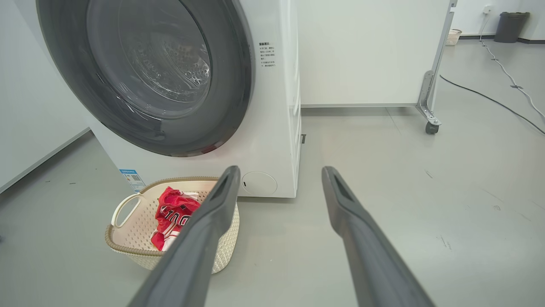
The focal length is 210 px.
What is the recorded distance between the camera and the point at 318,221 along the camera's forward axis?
0.601m

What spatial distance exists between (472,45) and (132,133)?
10.087 ft

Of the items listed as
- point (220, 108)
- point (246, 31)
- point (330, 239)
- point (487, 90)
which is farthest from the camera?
point (487, 90)

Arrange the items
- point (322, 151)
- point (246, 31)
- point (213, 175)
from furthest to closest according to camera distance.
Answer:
point (322, 151), point (213, 175), point (246, 31)

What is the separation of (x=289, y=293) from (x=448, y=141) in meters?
0.879

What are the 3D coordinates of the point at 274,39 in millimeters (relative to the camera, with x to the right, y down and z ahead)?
(5, -208, 387)

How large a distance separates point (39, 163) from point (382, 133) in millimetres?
1555

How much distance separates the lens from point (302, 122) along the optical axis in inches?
43.44

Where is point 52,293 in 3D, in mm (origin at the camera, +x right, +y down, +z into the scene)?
(-567, 366, 498)

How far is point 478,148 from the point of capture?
2.600 ft

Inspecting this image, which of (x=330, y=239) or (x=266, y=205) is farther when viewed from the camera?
(x=266, y=205)

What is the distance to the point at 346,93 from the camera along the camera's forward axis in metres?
1.030

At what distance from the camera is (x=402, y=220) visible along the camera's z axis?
0.577 m

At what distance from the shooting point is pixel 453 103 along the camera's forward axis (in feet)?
3.671

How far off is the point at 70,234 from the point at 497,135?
65.23 inches

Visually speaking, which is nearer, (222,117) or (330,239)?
(222,117)

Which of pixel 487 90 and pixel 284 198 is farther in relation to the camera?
pixel 487 90

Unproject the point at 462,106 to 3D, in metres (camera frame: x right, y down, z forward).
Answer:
(1.018, -0.242, 1.082)

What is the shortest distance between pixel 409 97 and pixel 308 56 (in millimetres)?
522

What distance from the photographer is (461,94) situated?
1.209 metres

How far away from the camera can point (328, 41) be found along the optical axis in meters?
0.902

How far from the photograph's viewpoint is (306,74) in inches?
39.71

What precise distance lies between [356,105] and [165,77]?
882mm
